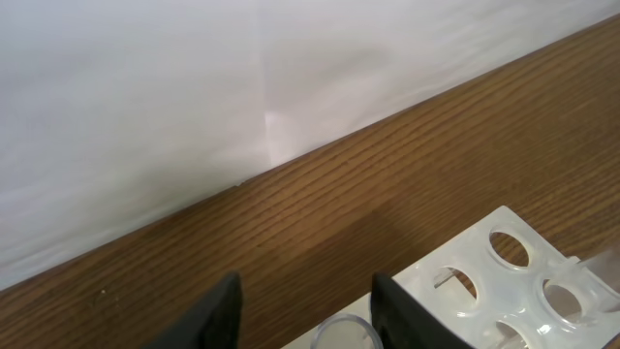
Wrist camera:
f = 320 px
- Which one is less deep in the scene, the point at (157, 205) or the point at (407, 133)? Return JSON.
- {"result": "point at (157, 205)"}
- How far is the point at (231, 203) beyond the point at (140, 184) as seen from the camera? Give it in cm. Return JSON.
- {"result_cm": 3.9}
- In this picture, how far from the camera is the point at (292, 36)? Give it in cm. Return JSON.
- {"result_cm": 19.3}
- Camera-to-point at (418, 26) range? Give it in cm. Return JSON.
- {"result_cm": 24.3}
